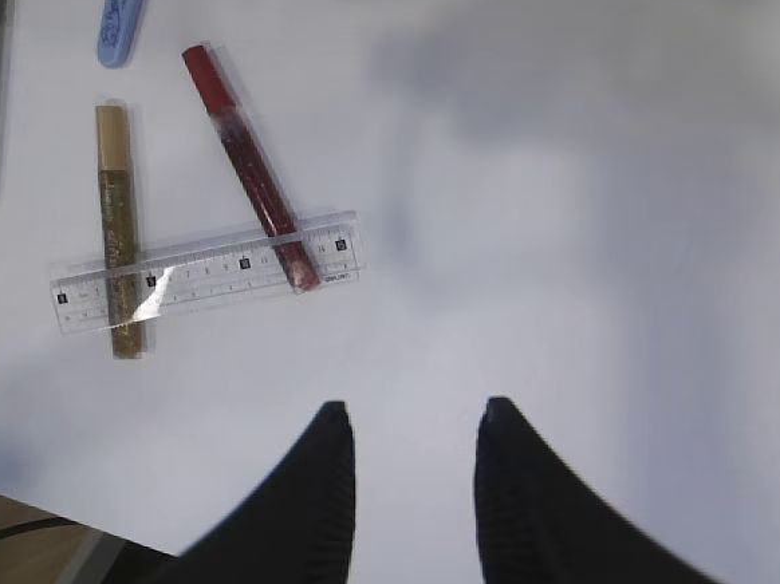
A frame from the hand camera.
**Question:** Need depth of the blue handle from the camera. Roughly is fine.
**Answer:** 329 millimeters

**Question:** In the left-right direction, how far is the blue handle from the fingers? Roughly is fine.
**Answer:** left: 137 millimeters

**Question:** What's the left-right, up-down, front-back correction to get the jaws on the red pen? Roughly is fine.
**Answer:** left: 82 millimeters / up: 6 millimeters / forward: 228 millimeters

